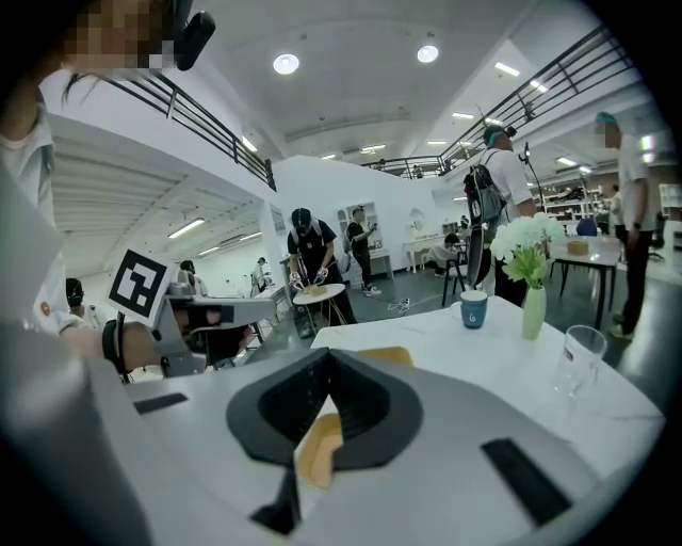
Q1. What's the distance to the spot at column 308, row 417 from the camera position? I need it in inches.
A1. 3.1in.

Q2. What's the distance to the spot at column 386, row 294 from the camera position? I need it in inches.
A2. 110.1in.

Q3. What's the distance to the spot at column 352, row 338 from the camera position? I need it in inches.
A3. 19.5in.

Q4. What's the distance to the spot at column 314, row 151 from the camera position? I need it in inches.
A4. 181.3in.

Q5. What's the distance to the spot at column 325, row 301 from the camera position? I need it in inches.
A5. 63.5in.

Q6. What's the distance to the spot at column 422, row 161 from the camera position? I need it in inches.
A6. 176.1in.

